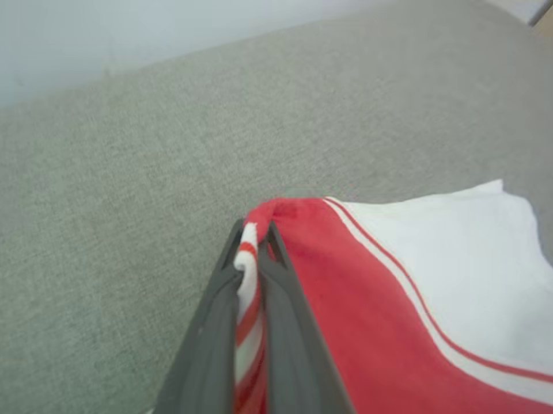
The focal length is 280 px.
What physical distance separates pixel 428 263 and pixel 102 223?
17.1 cm

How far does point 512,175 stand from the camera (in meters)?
0.20

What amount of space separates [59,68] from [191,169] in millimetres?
266

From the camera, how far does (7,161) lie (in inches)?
5.62

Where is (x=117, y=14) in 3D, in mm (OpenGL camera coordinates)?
(-170, 208, -283)

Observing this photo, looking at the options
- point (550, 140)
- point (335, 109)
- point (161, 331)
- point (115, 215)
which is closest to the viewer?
point (161, 331)

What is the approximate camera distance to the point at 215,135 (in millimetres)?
174

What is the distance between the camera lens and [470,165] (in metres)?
0.20

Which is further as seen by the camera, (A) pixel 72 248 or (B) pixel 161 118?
(B) pixel 161 118

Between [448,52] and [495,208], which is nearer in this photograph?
[495,208]

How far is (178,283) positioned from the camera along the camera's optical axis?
0.12 m

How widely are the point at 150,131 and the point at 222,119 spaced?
4.6 cm

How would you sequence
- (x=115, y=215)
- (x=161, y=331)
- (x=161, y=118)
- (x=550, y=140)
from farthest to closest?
(x=550, y=140)
(x=161, y=118)
(x=115, y=215)
(x=161, y=331)

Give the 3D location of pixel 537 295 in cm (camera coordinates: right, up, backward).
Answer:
(14.1, -4.8, -15.6)

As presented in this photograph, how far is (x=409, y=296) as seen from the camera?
0.456ft

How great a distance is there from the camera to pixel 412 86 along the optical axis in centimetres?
23.3

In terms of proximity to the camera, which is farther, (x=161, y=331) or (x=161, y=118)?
(x=161, y=118)

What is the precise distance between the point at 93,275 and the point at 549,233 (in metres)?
0.27

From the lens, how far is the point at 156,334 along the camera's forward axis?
112 millimetres

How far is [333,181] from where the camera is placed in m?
0.17

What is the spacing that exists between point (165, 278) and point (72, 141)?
0.11 meters

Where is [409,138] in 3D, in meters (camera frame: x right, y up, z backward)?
(0.090, 0.047, -0.200)

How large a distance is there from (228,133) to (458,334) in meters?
0.16
